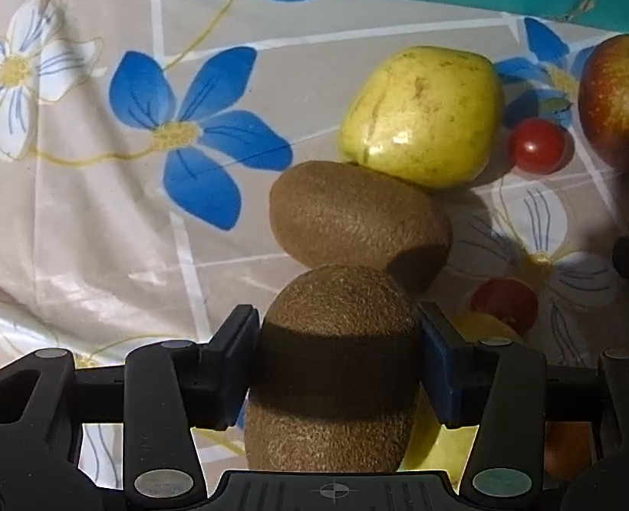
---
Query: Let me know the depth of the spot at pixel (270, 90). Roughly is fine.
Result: Approx. 0.27 m
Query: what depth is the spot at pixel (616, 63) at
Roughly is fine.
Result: Approx. 0.22 m
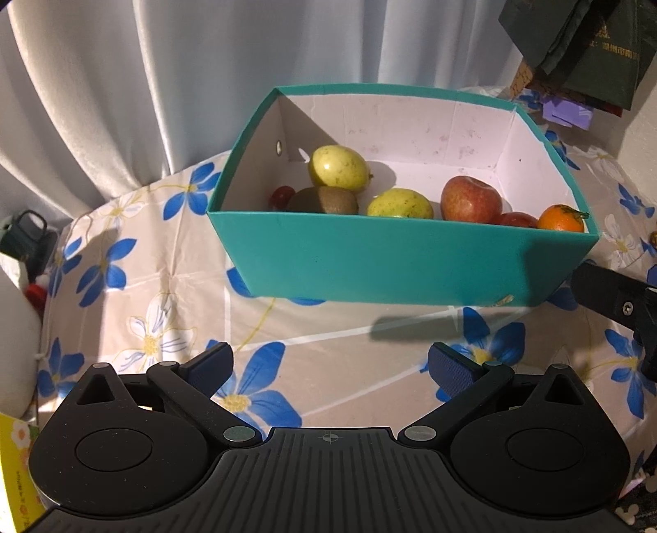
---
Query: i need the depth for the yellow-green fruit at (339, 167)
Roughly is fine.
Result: Approx. 0.29 m
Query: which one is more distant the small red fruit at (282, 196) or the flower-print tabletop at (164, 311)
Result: The small red fruit
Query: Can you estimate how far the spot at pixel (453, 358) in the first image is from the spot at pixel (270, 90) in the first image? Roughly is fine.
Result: Approx. 0.20 m
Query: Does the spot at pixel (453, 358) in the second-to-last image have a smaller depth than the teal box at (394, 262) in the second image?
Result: Yep
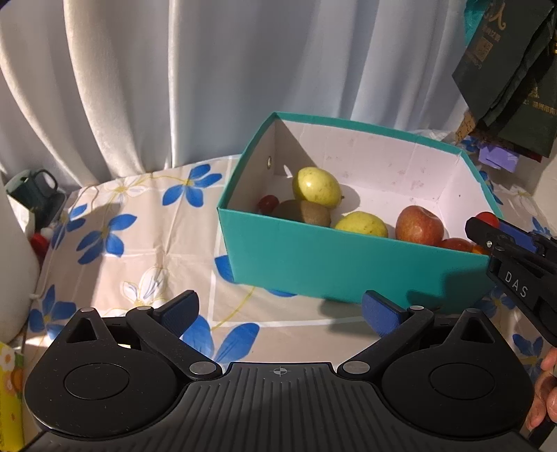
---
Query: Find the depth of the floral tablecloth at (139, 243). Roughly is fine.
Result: Approx. 0.31 m
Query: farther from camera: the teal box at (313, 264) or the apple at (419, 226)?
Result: The apple
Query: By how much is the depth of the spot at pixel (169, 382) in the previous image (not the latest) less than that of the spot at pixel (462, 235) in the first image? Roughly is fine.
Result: 0.16 m
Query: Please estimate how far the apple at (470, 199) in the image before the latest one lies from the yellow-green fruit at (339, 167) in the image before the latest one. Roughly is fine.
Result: Approx. 0.13 m
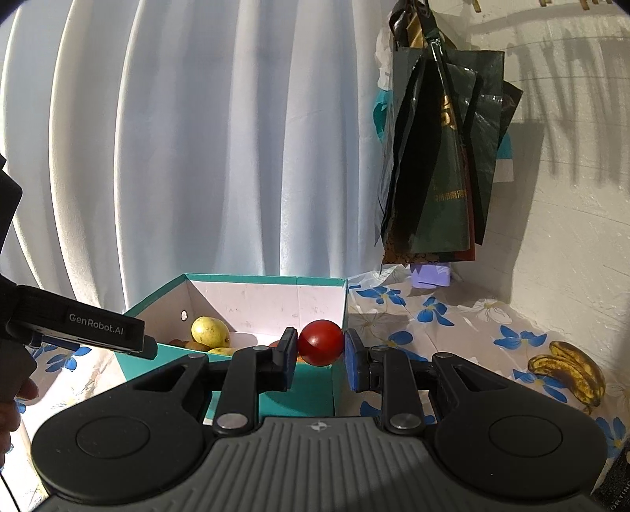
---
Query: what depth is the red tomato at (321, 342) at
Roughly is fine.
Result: Approx. 0.13 m
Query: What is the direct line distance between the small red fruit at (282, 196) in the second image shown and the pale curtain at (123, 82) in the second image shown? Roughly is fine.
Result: Approx. 0.26 m
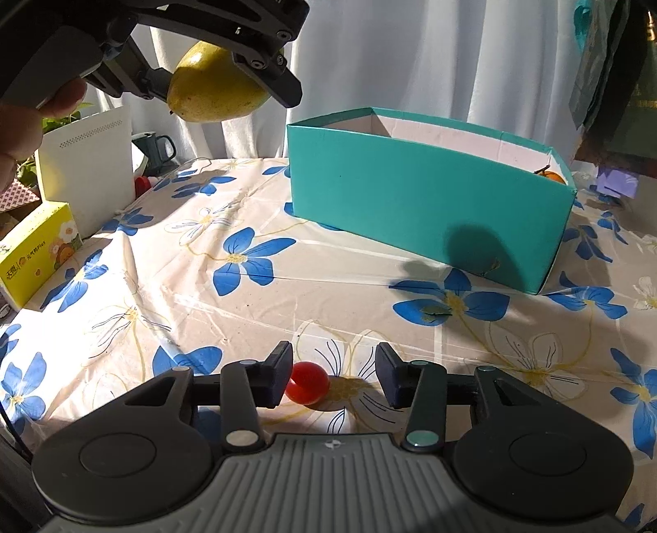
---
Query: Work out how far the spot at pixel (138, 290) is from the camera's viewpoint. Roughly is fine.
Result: Approx. 0.25 m
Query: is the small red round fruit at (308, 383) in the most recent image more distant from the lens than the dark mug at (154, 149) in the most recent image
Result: Nope
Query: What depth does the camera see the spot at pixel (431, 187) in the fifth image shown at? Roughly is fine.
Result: Approx. 0.25 m
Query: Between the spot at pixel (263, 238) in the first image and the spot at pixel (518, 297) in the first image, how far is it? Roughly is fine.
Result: Approx. 0.11 m
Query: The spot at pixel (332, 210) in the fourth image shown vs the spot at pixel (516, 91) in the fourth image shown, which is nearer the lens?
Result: The spot at pixel (516, 91) in the fourth image shown
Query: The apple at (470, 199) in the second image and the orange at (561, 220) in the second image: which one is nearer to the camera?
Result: The orange
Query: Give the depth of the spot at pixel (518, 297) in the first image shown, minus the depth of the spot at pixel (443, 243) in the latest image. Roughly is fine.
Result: -0.06 m
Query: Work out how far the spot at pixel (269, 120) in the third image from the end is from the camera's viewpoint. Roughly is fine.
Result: Approx. 0.32 m
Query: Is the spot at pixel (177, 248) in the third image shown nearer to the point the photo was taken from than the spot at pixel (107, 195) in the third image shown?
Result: Yep
